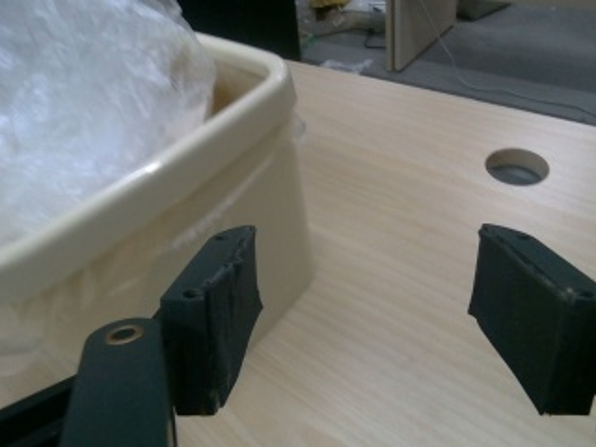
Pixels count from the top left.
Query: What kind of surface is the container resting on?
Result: A light wood-grain tabletop
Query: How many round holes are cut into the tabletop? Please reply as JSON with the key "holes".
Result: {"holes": 1}
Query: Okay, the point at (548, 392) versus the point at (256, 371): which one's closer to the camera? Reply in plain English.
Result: The point at (548, 392) is in front.
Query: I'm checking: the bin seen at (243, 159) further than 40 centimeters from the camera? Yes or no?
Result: No
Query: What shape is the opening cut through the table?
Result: Round
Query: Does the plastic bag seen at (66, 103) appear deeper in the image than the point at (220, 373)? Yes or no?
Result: Yes
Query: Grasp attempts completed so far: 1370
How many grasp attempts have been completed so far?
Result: So far, 1370 grasp attempts have been completed.
